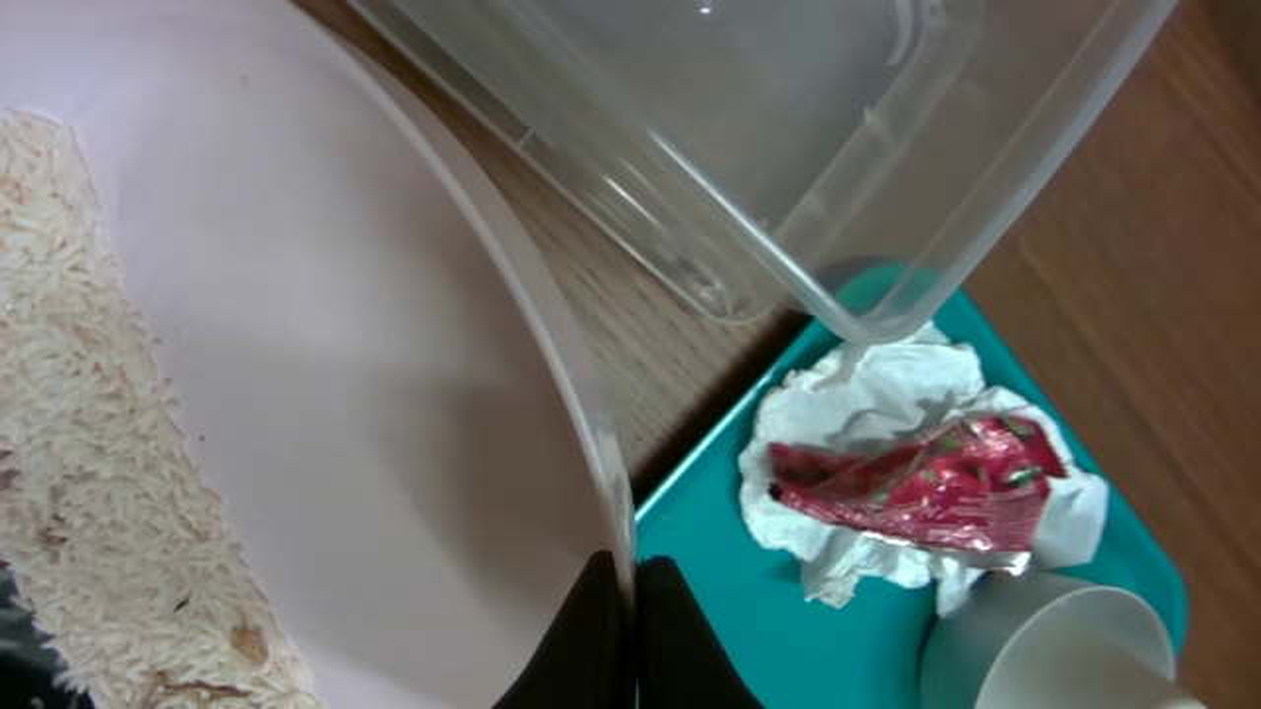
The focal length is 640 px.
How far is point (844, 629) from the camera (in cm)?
30.2
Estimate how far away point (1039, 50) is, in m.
0.255
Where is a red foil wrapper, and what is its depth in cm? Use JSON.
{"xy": [952, 491], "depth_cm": 26.2}
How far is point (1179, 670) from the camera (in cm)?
37.8
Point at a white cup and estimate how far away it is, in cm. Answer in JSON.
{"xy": [1053, 643], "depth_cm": 27.3}
